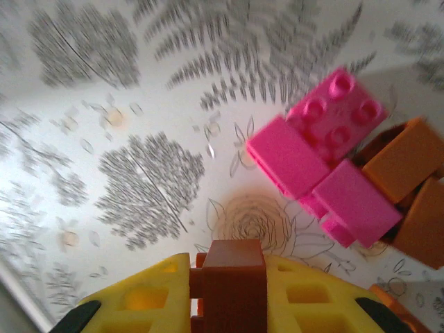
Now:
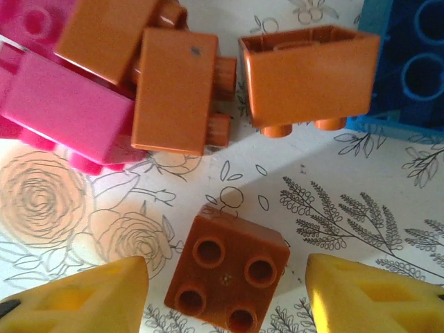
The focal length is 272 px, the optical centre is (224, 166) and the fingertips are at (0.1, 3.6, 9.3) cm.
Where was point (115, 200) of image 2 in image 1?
[309, 254]
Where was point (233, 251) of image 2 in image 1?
out of view
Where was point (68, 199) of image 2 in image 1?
[273, 239]
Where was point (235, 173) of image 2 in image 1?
[406, 270]
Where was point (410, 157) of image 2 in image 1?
out of view
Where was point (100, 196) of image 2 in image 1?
[299, 247]
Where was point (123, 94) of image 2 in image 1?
[396, 209]
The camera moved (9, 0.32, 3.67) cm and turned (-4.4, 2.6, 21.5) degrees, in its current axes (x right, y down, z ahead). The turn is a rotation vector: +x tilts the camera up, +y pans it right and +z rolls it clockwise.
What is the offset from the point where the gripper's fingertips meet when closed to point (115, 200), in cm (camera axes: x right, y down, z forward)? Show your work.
Match in image 1: (309, 254)
Lens distortion: small
With the camera's turn undone = (309, 254) rotated by (4.4, -2.6, -21.5) degrees = (316, 197)
Shift in x = 316 - 115 = 201 px
Pixels from centre = 316 - 224 = 92 px
Depth = (focal length · move right - pixels from centre · move ahead) / shift = (272 · 9 - 92 · 3.67) / 201 = (2448 - 337.64) / 201 = 2110.36 / 201 = 10.5 cm
Right of the camera = (x - centre x) · depth / focal length = (115 - 224) · 10.5 / 272 = -4.2 cm
Down from the camera = (y - centre y) · depth / focal length = (200 - 166) · 10.5 / 272 = 1.3 cm
Offset = (right, down, depth) - fingertips = (-4.2, 1.3, 10.5) - (0.1, 3.6, 9.3) = (-4.3, -2.3, 1.2) cm
Between the fingers? no
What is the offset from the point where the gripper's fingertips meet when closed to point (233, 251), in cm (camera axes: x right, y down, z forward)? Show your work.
Match in image 1: out of view, so can't triangulate
Estimated depth ≈ 8.2 cm
Right of the camera = (x - centre x) · depth / focal length = (233 - 224) · 8.2 / 272 = 0.3 cm
Down from the camera = (y - centre y) · depth / focal length = (251 - 166) · 8.2 / 272 = 2.6 cm
Offset = (right, down, depth) - fingertips = (0.3, 2.6, 8.2) - (0.1, 3.6, 9.3) = (0.2, -1.0, -1.1) cm
Between the fingers? maybe
